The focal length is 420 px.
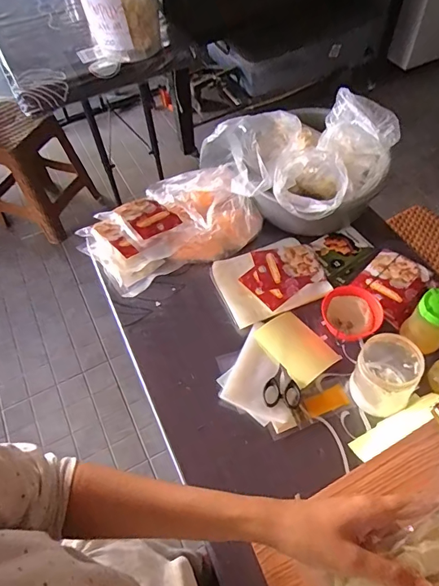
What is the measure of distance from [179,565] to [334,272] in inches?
22.11

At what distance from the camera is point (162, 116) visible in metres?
2.129

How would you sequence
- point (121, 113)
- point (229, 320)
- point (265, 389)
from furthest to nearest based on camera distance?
point (121, 113) → point (229, 320) → point (265, 389)

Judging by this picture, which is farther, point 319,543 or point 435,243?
point 435,243

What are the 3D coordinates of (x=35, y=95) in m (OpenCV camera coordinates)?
(-0.593, -0.637, 1.351)

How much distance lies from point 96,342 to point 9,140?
2.771 feet

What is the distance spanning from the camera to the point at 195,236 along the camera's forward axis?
822mm

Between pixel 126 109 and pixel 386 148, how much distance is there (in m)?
1.940

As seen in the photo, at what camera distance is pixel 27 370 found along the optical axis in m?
1.574

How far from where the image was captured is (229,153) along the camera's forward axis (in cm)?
81.3

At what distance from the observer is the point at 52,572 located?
0.239 m

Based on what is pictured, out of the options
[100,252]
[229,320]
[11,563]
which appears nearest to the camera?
[11,563]

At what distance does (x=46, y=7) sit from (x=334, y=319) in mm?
1763

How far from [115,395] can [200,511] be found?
3.945 feet

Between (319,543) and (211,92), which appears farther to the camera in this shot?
(211,92)

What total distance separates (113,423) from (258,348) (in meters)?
0.862

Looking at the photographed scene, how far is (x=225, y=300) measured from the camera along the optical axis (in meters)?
0.799

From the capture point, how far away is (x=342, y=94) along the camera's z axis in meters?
0.827

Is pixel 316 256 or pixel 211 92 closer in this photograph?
pixel 316 256

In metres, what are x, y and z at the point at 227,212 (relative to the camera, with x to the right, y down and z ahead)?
(0.016, -0.167, 0.868)

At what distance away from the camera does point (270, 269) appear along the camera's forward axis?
32.49 inches

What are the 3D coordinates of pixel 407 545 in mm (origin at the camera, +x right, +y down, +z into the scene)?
(136, 183, 302)

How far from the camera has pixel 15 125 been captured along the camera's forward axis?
1.587 meters
